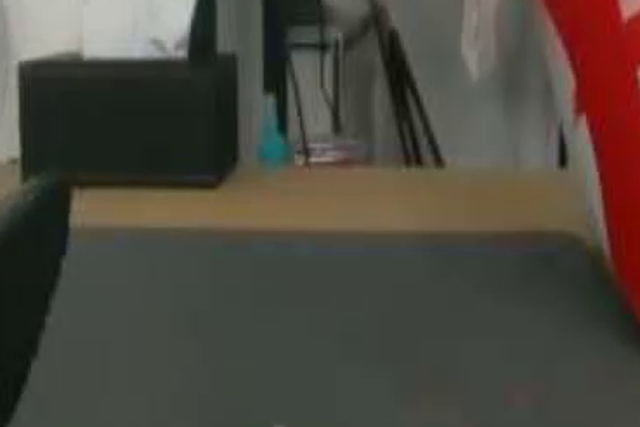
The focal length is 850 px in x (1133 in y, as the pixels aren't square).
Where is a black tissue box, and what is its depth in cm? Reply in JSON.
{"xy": [103, 122], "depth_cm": 83.0}
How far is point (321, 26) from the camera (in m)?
2.115
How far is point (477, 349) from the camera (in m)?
0.464
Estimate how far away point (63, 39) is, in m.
0.948
